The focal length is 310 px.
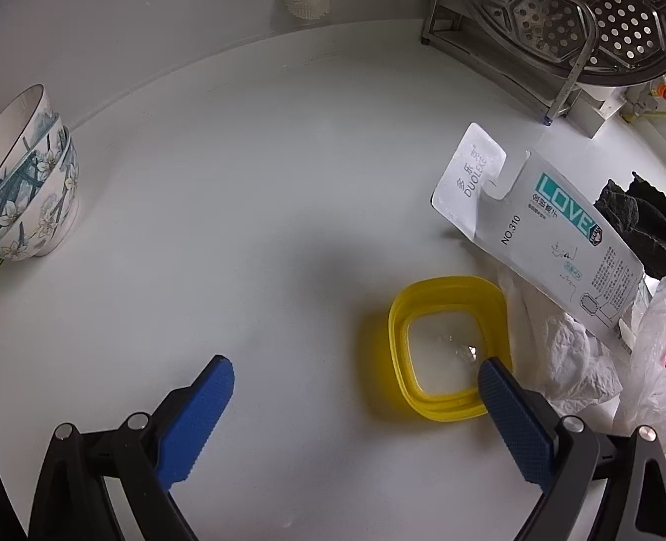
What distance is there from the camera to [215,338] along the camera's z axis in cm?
14.9

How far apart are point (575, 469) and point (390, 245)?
0.15 m

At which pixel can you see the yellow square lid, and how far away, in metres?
(444, 315), 0.159 metres

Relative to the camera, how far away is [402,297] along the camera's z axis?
0.479 ft

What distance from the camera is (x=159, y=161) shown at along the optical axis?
0.682 feet

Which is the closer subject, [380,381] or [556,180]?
[556,180]

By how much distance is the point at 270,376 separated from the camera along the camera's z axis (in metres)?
0.14

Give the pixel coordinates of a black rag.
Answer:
[648,226]

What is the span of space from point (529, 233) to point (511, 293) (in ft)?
0.14

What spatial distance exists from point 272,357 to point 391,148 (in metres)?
0.17

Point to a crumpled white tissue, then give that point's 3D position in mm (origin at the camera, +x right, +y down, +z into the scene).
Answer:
[568, 353], at (112, 40, 110)

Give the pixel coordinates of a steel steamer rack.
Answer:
(581, 5)

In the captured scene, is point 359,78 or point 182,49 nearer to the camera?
point 182,49

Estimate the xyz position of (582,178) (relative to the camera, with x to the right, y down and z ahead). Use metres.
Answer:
(0.257, -0.098, 0.227)

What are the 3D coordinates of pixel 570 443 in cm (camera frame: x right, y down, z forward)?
(6.1, 4.6, 5.1)

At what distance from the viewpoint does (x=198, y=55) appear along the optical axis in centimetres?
21.7

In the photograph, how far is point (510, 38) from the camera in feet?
0.77

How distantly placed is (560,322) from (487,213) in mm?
70

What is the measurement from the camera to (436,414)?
0.13 meters

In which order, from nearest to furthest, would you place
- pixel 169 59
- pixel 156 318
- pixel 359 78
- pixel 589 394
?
pixel 589 394 < pixel 156 318 < pixel 169 59 < pixel 359 78

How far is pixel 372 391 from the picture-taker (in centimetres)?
14.0

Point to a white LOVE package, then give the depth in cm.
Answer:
[546, 228], 10.9 cm
